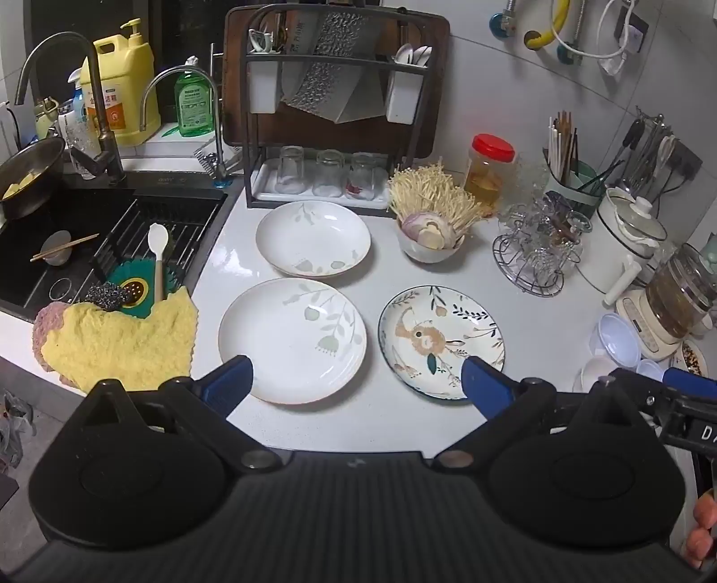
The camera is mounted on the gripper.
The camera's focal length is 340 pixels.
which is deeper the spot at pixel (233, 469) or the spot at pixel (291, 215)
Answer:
the spot at pixel (291, 215)
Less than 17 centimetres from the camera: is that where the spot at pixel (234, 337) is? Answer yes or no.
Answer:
no
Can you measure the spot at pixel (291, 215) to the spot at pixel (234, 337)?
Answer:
25.8 centimetres
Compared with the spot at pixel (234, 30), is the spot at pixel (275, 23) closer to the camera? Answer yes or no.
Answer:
yes
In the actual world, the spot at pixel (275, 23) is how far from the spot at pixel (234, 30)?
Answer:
14.5 centimetres
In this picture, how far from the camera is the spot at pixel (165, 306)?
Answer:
44.8 centimetres
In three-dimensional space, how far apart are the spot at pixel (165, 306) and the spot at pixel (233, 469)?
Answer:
47.3 centimetres
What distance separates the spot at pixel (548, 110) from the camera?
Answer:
59.0 centimetres
